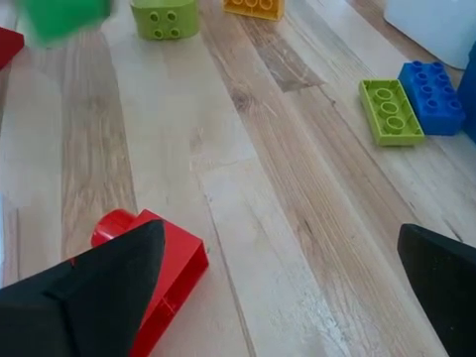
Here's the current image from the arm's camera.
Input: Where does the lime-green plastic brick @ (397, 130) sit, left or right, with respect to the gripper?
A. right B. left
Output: A
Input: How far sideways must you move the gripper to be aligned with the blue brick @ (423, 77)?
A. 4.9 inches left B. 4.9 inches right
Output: B
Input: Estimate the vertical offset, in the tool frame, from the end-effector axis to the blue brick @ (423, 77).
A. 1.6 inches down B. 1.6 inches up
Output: B
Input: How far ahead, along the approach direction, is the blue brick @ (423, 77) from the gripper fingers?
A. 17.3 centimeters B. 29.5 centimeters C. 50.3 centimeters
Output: A
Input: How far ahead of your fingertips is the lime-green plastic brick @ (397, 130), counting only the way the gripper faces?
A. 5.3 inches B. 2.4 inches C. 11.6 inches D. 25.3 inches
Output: A
